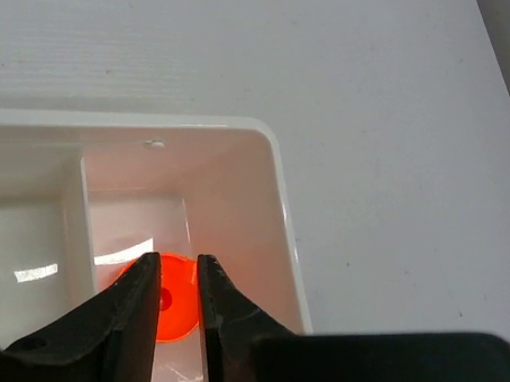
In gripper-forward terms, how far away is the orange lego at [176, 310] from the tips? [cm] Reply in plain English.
In the gripper's forward direction, the gap from the tips to the orange lego at [176, 310] measures 2.5 cm.
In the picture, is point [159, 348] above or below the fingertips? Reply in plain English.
Point [159, 348] appears below the fingertips in the picture.
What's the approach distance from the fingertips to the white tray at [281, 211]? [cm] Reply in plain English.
Looking down the gripper's axis, the fingertips are behind the white tray at [281, 211] by 4.9 cm.
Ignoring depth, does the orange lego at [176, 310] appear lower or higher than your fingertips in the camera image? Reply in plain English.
The orange lego at [176, 310] is lower in the camera image.
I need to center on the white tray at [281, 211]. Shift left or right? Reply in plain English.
To bring the tool in line with the white tray at [281, 211], nudge it right.
